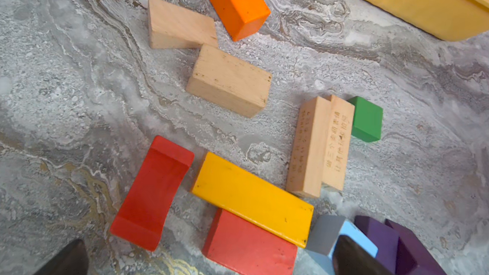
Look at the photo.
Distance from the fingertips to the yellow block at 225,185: 8 cm.
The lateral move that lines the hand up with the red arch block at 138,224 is 4 cm left.
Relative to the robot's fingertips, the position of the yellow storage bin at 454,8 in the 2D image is higher.
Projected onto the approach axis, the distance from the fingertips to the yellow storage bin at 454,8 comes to 21 cm.
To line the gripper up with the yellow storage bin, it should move 25 cm right and 6 cm up.
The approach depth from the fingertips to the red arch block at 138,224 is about 4 cm.
